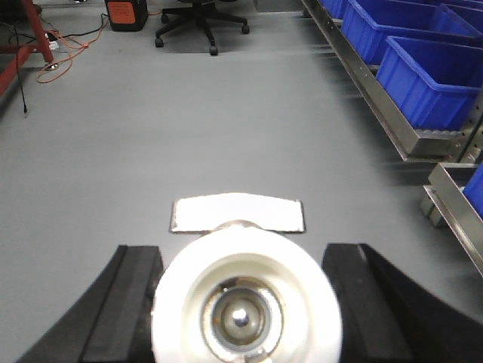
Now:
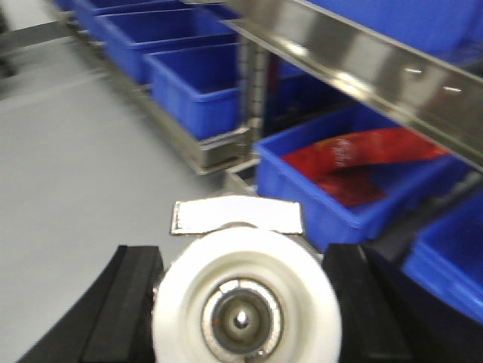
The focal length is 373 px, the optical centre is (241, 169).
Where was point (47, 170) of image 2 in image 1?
[46, 166]
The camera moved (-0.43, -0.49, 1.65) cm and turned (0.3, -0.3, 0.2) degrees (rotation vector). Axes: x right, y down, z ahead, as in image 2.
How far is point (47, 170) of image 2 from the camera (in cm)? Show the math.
Match in image 1: (46, 166)
Lens distortion: small
Without the rotation = (46, 166) rotated by (-0.3, 0.3, -0.2) degrees = (48, 169)
Parallax in x = 48 - 47 = 1 px, too small to triangulate
Estimated depth ≈ 159.7 cm
